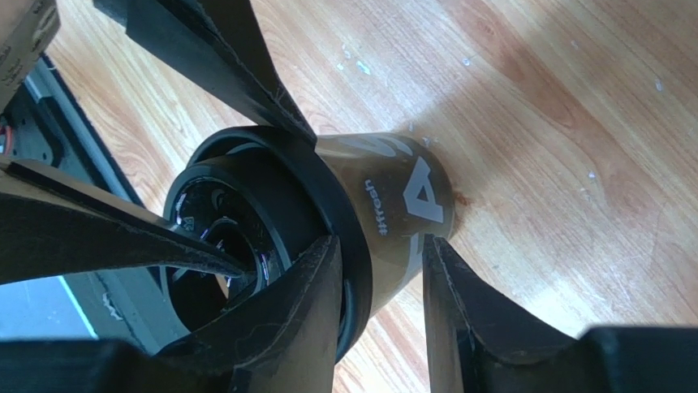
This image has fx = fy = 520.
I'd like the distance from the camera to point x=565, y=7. Maybe 0.190 m.
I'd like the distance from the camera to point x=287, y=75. Maybe 0.282 m.
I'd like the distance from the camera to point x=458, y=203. Maybe 0.236 m.
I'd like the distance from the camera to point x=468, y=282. Maybe 0.103 m.
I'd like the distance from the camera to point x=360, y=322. Maybe 0.164 m.
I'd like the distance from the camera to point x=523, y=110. Maybe 0.208 m.
